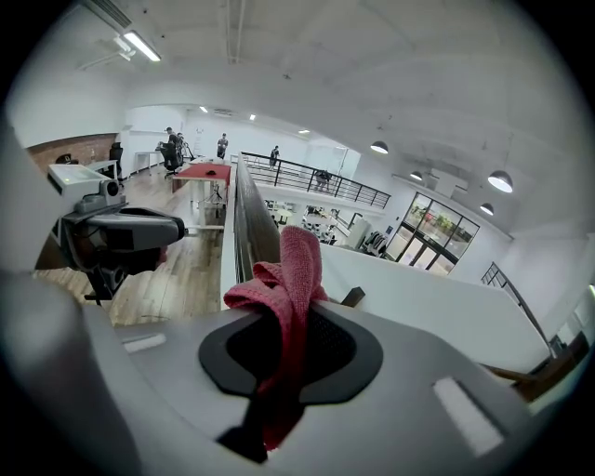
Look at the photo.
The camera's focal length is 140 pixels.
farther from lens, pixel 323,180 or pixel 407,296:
Pixel 323,180.
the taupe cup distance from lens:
Not found.
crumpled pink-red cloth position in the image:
296,271
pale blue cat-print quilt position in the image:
Not in the image.
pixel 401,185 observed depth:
5.41 metres.
